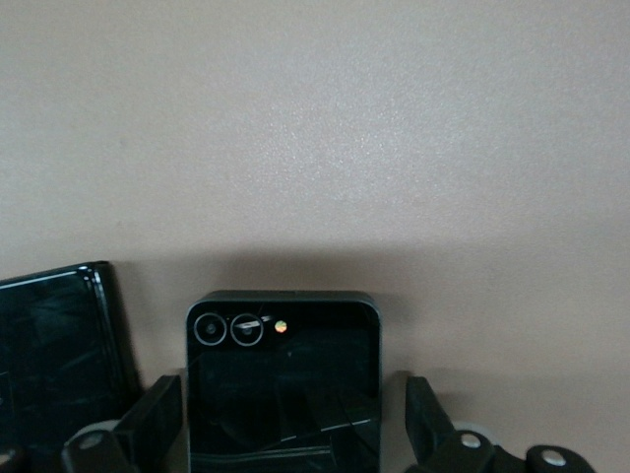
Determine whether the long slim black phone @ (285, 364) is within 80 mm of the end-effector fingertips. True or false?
true

